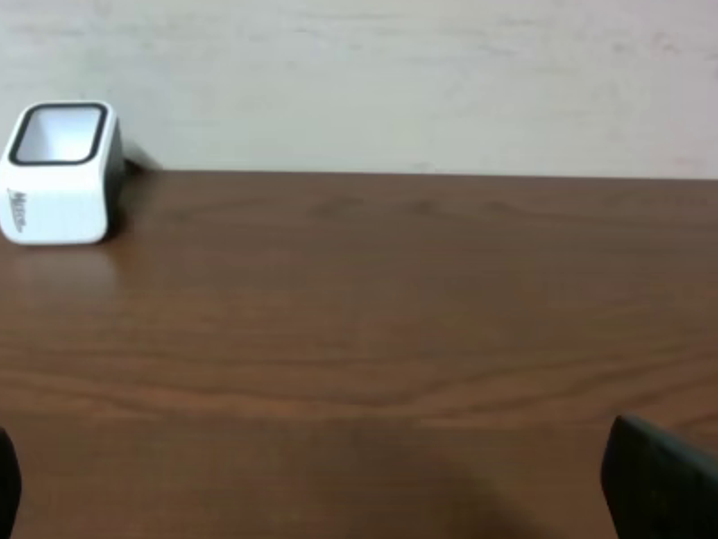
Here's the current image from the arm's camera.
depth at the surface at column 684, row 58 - 56.9 cm.
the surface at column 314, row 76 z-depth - 55.4 cm.
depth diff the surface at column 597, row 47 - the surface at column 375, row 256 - 9.3 cm.
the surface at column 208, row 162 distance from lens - 59.3 cm.
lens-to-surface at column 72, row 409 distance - 30.8 cm.
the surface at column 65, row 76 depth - 53.8 cm.
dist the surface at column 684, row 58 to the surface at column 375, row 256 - 36.0 cm.
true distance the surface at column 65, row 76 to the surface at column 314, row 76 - 24.3 cm.
